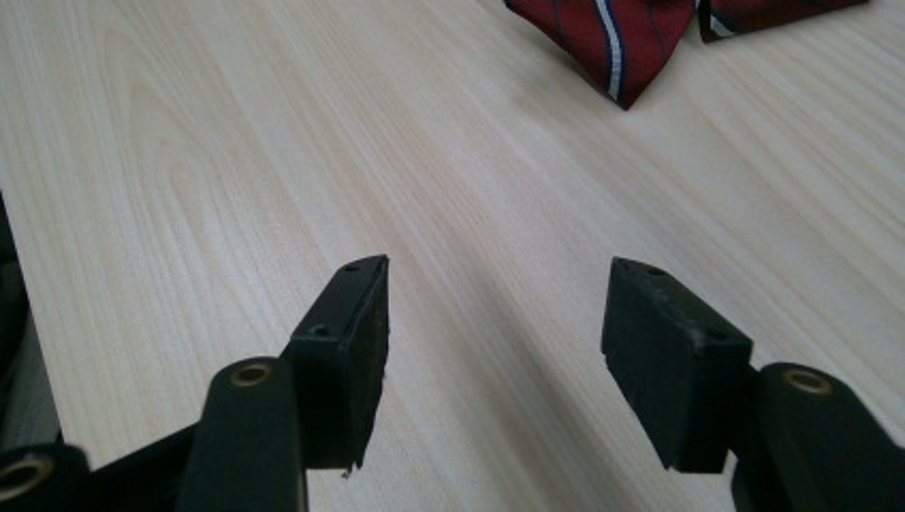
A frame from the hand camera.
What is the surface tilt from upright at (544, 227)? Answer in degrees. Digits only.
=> 90
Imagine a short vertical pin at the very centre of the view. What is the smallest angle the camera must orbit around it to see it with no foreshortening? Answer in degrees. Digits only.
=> 69
